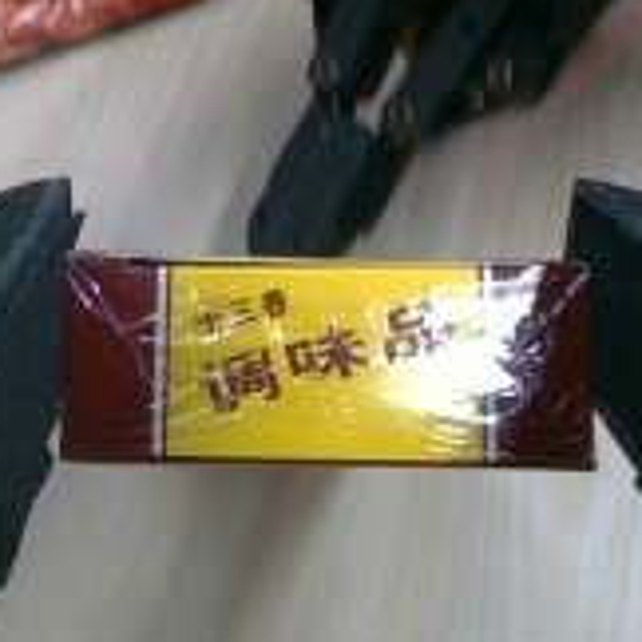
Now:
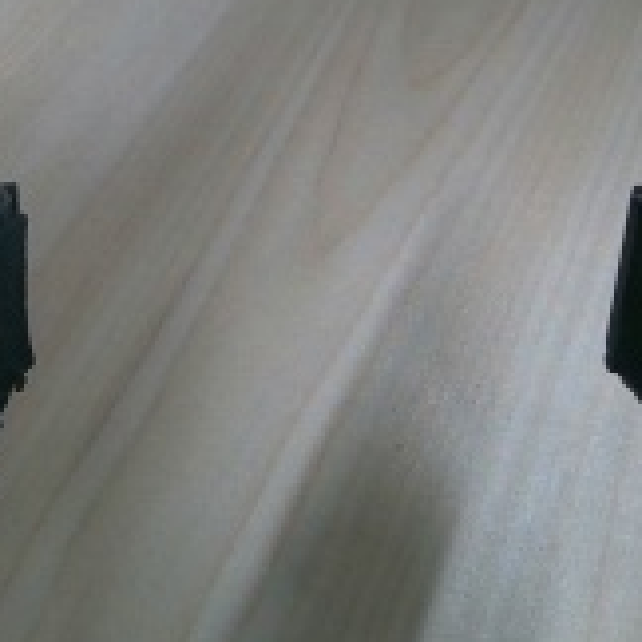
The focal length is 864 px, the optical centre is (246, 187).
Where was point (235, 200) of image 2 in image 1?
out of view
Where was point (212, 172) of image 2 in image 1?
out of view
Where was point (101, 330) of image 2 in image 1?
out of view
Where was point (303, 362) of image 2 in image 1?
out of view
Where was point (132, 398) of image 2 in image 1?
out of view
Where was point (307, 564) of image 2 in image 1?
out of view
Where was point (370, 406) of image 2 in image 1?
out of view
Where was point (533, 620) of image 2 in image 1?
out of view
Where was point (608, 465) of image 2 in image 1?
out of view
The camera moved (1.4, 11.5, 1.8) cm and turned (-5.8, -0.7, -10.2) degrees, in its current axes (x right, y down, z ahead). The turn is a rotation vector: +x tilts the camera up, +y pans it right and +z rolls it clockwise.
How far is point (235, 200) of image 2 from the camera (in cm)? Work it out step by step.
Match in image 1: out of view, so can't triangulate
Depth by eye: about 14.4 cm
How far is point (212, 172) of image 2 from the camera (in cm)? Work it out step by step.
Match in image 1: out of view, so can't triangulate
Depth by eye: about 14.6 cm
